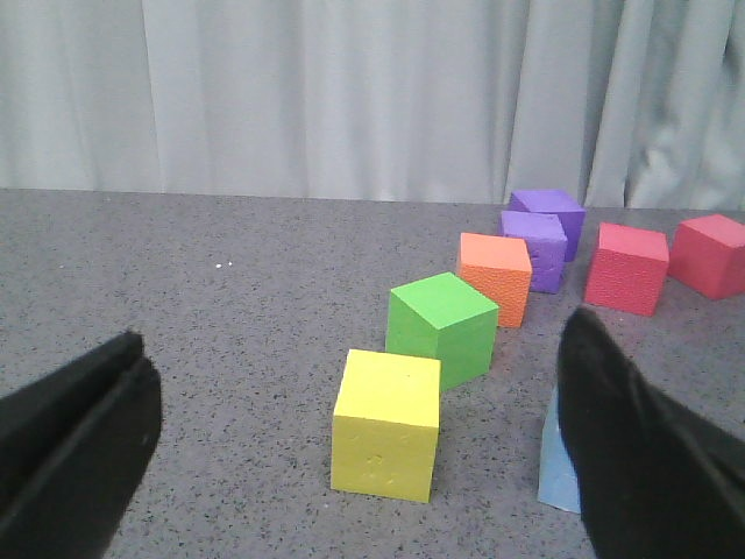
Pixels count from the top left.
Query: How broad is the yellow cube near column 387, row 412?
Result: 0.059 m.
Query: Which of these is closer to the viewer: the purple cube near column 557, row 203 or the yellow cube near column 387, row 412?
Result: The yellow cube.
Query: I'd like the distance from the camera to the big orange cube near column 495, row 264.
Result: 0.487 m.
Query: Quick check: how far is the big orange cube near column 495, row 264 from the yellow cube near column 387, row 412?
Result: 0.206 m.
